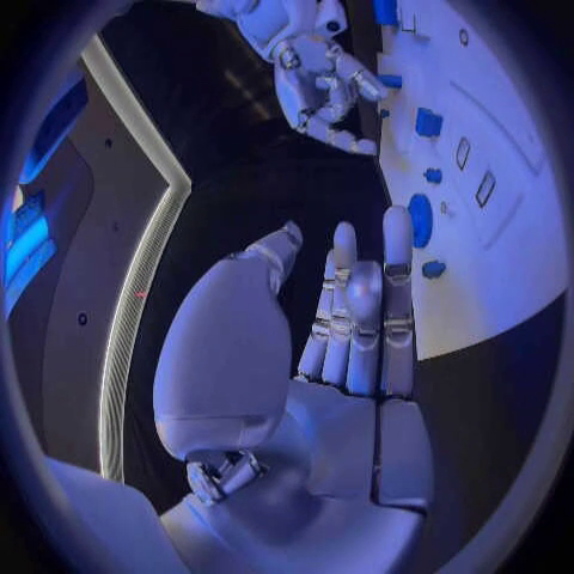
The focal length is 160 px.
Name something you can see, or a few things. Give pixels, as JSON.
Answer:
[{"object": "board", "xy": [502, 239]}]

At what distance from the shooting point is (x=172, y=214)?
1058 mm

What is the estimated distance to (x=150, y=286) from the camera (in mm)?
890

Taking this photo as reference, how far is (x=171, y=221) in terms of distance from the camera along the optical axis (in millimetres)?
1052

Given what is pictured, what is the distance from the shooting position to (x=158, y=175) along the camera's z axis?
882 mm

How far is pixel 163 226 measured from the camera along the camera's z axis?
98.4 centimetres

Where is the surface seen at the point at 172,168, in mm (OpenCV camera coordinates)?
(-943, -778, 987)

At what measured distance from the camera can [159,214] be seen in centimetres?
94.8

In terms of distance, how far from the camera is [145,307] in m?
0.830

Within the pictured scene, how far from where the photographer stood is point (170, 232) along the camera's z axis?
1050mm
